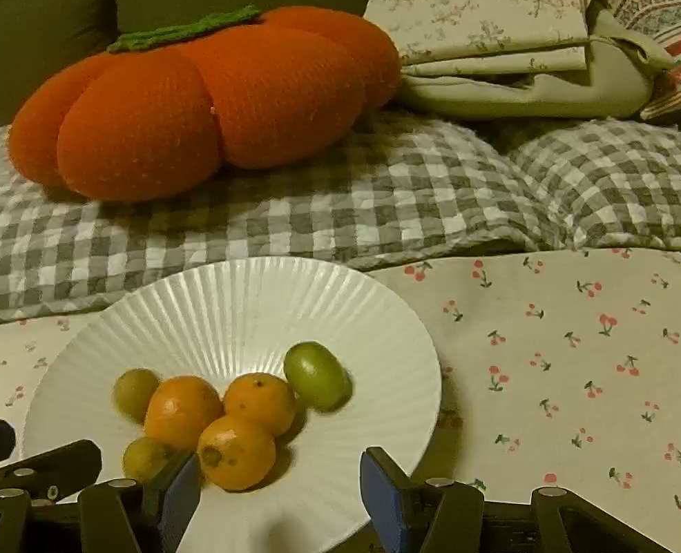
Prompt: Give me the range from the camera to the large orange pumpkin cushion seen at (205, 108). (Use "absent" if it's out of view.)
Response: 0.330 m

Prompt: Does the surface at (85, 50) appear deeper in the image than the green fruit seen at (315, 374)? Yes or no? (Use "absent" if it's out of view.)
Response: yes

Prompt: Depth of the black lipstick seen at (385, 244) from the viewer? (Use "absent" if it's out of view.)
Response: absent

Prompt: Give a pixel on a cherry-print cloth, and its distance along the optical axis in m. (Use "absent" if it's out of view.)
Response: (592, 377), 0.263 m

Prompt: How far from the camera would you say the surface at (393, 191) is?
Response: 0.377 m

Prompt: Locate the white ribbed plate and estimate the distance from the camera (m). (Use "absent" if it's out of view.)
Response: (240, 302), 0.308 m

